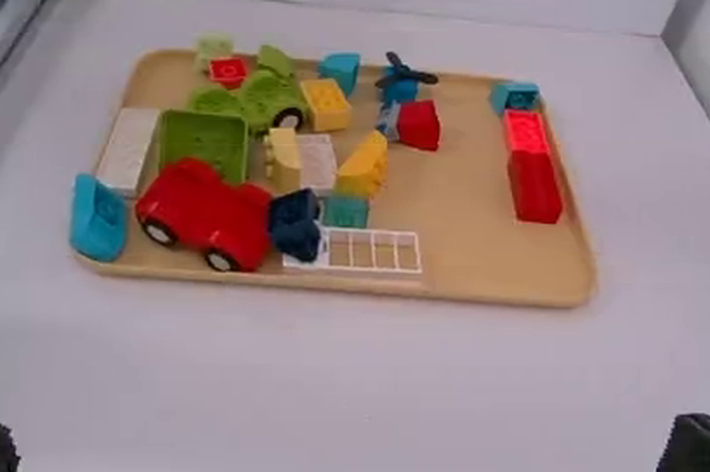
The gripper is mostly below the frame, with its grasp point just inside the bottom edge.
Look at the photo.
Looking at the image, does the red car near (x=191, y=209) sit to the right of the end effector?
Nope.
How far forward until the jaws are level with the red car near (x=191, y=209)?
34.4 cm or so.
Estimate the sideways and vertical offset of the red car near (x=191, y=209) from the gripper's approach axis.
Shift 10.2 cm left and 13.0 cm down.
